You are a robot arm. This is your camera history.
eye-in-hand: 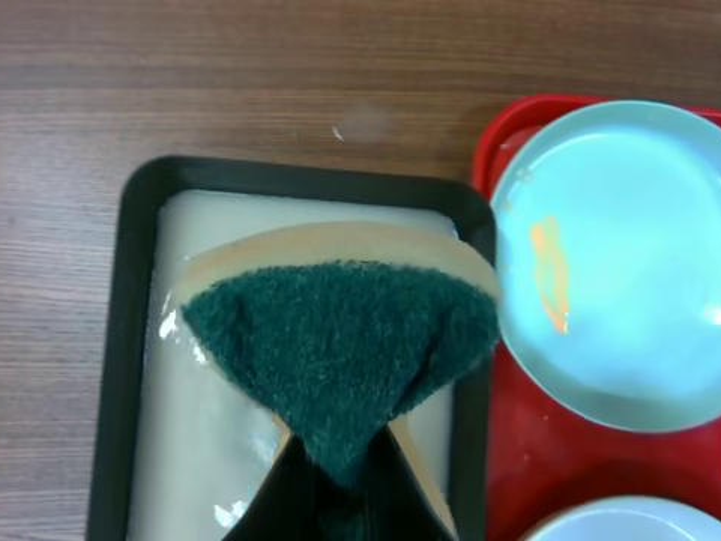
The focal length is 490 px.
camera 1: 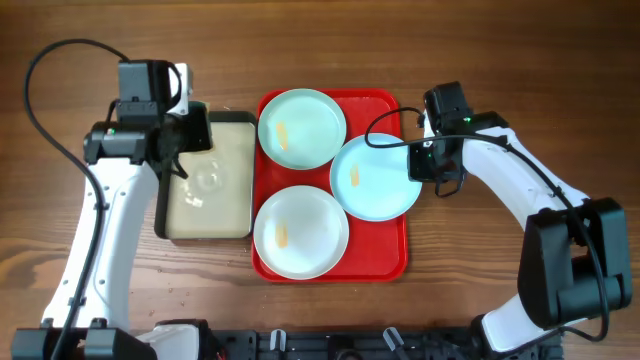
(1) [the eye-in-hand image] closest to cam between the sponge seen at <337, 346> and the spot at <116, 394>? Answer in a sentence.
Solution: Comparing the sponge seen at <337, 346> and the spot at <116, 394>, the smaller distance from the camera belongs to the sponge seen at <337, 346>.
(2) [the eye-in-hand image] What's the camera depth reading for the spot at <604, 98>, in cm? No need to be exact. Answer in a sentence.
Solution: The camera depth at the spot at <604, 98> is 31 centimetres.
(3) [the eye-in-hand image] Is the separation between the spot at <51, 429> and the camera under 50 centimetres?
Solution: Yep
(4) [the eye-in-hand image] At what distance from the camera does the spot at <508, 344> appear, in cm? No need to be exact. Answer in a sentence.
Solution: The distance between the lens and the spot at <508, 344> is 27 centimetres.
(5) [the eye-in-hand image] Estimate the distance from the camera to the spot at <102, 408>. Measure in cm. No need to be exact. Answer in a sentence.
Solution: The spot at <102, 408> appears at a camera distance of 22 centimetres.
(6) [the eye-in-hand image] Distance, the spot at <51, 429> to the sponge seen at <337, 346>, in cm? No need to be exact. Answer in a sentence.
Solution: The distance from the spot at <51, 429> to the sponge seen at <337, 346> is 25 centimetres.
